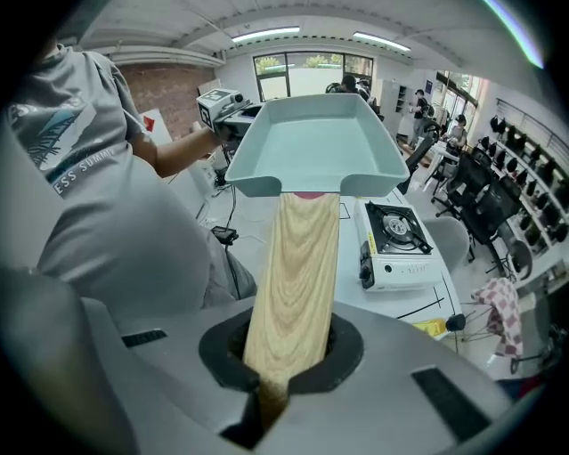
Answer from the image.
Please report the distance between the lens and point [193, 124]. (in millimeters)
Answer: 2085
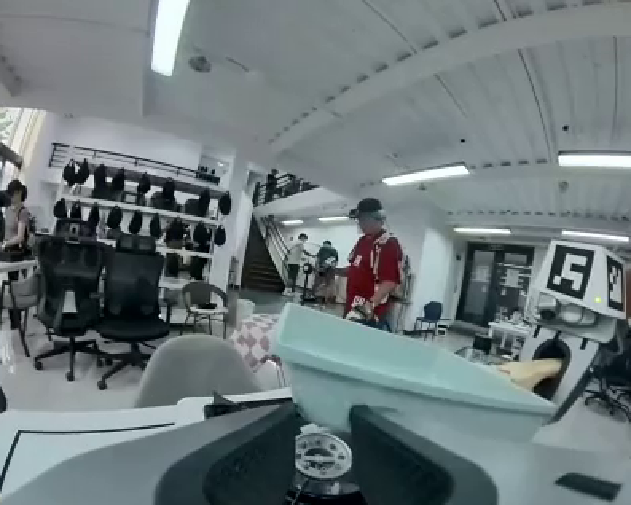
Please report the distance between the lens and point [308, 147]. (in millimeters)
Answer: 3695
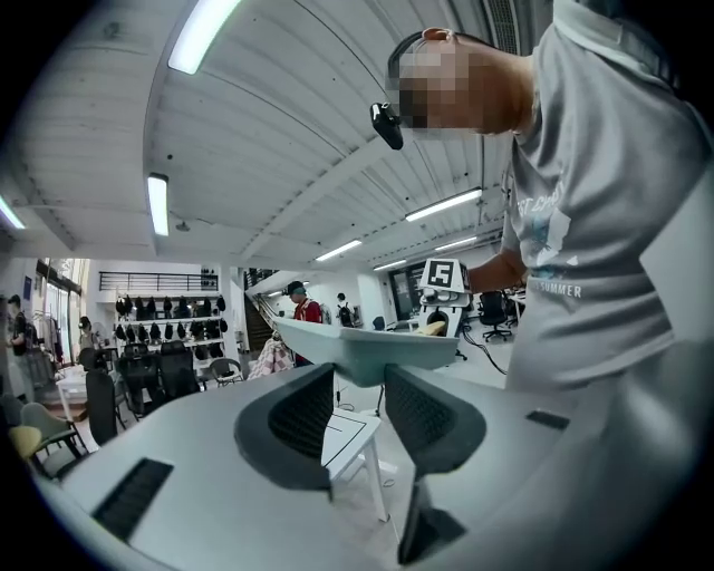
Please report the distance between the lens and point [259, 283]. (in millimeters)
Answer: 5343
